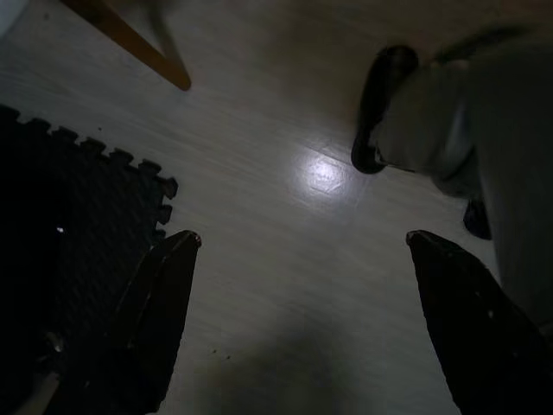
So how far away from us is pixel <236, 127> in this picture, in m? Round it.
0.59 metres
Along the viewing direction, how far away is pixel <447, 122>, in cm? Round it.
19 centimetres
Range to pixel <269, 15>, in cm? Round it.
53 centimetres
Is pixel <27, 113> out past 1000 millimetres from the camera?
nope
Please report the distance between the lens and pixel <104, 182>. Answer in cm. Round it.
61 centimetres
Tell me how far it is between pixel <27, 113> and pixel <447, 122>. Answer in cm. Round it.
69 centimetres
